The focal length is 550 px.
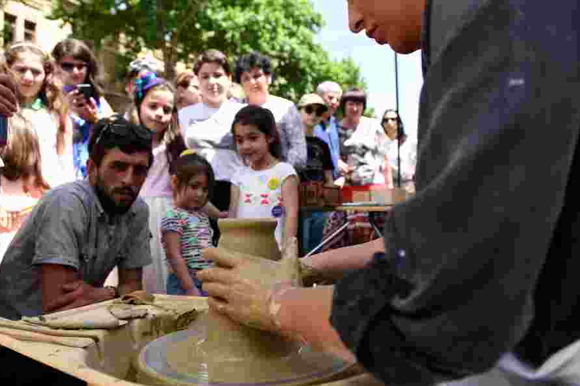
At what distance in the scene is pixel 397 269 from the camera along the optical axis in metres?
0.82

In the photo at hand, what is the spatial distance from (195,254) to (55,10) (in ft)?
44.6

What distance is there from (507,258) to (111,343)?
1.15 m

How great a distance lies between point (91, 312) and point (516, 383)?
121cm

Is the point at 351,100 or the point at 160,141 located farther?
the point at 351,100

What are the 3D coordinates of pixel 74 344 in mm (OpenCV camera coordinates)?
(-508, 359, 1298)

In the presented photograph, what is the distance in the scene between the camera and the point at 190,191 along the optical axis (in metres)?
3.66

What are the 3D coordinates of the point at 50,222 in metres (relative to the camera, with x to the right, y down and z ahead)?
(-0.99, 0.12, 2.27)

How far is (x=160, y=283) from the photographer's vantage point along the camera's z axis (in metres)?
3.74

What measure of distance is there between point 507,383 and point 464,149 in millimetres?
406

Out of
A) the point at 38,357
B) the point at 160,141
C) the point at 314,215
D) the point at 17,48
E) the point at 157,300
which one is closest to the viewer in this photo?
the point at 38,357

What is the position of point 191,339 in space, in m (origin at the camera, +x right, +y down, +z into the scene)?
(-0.26, 0.39, 1.48)

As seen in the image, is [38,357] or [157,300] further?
[157,300]

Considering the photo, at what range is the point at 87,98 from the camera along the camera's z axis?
403 cm

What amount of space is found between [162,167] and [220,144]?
482 millimetres

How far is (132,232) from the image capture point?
107 inches

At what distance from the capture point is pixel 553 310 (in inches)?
32.2

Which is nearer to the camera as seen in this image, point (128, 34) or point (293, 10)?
point (128, 34)

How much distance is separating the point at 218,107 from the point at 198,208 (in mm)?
1000

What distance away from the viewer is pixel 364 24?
1.22 m

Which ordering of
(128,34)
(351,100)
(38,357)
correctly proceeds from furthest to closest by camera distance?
1. (128,34)
2. (351,100)
3. (38,357)

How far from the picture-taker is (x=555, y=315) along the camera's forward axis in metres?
0.82

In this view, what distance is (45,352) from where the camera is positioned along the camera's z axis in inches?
48.5
